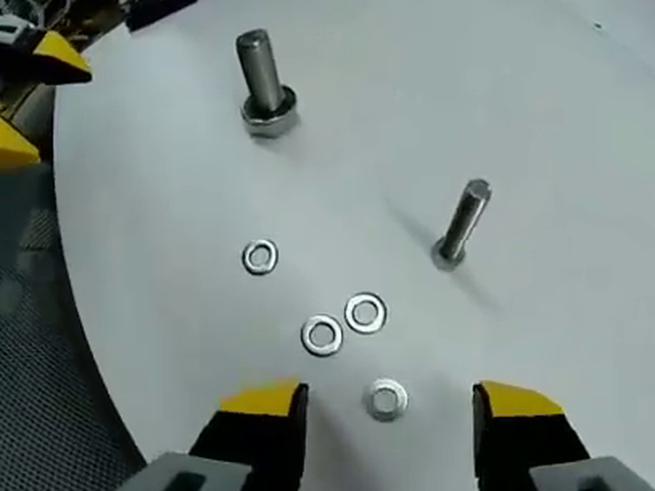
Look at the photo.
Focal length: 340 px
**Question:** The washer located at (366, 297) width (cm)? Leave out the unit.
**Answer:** 1.9

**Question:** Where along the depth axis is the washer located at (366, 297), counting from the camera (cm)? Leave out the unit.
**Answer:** 15.9

